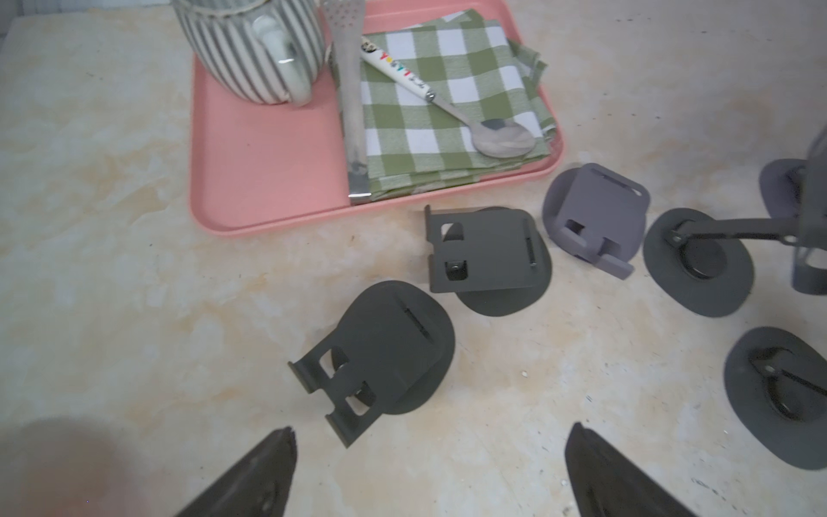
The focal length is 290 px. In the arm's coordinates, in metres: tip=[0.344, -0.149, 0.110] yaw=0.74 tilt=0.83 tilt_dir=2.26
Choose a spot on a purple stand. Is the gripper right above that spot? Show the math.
Purple stand: at (595, 219)
Going straight down, the gripper lands at: (416, 414)
Offset right in the picture ≈ 0.133 m
Offset up in the picture ≈ 0.125 m
Picture right, in the arm's axes = (cos(yaw), sin(yaw)) = (cos(0.74), sin(0.74)) = (0.738, 0.674)
Picture up, in the arm's axes = (-sin(yaw), cos(yaw)) = (-0.674, 0.738)
Move = offset right · picture right + offset up · picture up = 0.133 · (0.738, 0.674) + 0.125 · (-0.674, 0.738) = (0.014, 0.182) m
Target = tip + move = (0.344, -0.149) + (0.014, 0.182) = (0.358, 0.033) m
Length of the move = √(0.014² + 0.182²) = 0.183 m
Lined up (within 0.02 m)? 0.183 ≥ 0.02, so no
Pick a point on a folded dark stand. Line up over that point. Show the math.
Folded dark stand: at (381, 353)
Going straight down, the gripper lands at: (416, 414)
Offset right in the picture ≈ -0.023 m
Offset up in the picture ≈ 0.034 m
Picture right, in the arm's axes = (cos(yaw), sin(yaw)) = (cos(0.74), sin(0.74)) = (0.738, 0.674)
Picture up, in the arm's axes = (-sin(yaw), cos(yaw)) = (-0.674, 0.738)
Move = offset right · picture right + offset up · picture up = -0.023 · (0.738, 0.674) + 0.034 · (-0.674, 0.738) = (-0.040, 0.010) m
Target = tip + move = (0.344, -0.149) + (-0.040, 0.010) = (0.304, -0.139) m
Length of the move = √((-0.040)² + 0.010²) = 0.041 m
Lined up before moving (within 0.02 m)? 0.041 ≥ 0.02, so no
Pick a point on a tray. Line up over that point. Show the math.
Tray: at (313, 214)
Going straight down, the gripper lands at: (416, 414)
Offset right in the picture ≈ -0.082 m
Offset up in the picture ≈ 0.137 m
Picture right, in the arm's axes = (cos(yaw), sin(yaw)) = (cos(0.74), sin(0.74)) = (0.738, 0.674)
Picture up, in the arm's axes = (-sin(yaw), cos(yaw)) = (-0.674, 0.738)
Move = offset right · picture right + offset up · picture up = -0.082 · (0.738, 0.674) + 0.137 · (-0.674, 0.738) = (-0.153, 0.046) m
Target = tip + move = (0.344, -0.149) + (-0.153, 0.046) = (0.191, -0.103) m
Length of the move = √((-0.153)² + 0.046²) = 0.160 m
Lined up before moving (within 0.02 m)? 0.160 ≥ 0.02, so no
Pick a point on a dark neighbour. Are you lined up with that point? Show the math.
Dark neighbour: at (488, 255)
Going straight down, the gripper lands at: (416, 414)
Offset right in the picture ≈ 0.049 m
Offset up in the picture ≈ 0.097 m
Picture right, in the arm's axes = (cos(yaw), sin(yaw)) = (cos(0.74), sin(0.74)) = (0.738, 0.674)
Picture up, in the arm's axes = (-sin(yaw), cos(yaw)) = (-0.674, 0.738)
Move = offset right · picture right + offset up · picture up = 0.049 · (0.738, 0.674) + 0.097 · (-0.674, 0.738) = (-0.029, 0.105) m
Target = tip + move = (0.344, -0.149) + (-0.029, 0.105) = (0.315, -0.044) m
Length of the move = √((-0.029)² + 0.105²) = 0.109 m
Lined up (within 0.02 m)? 0.109 ≥ 0.02, so no
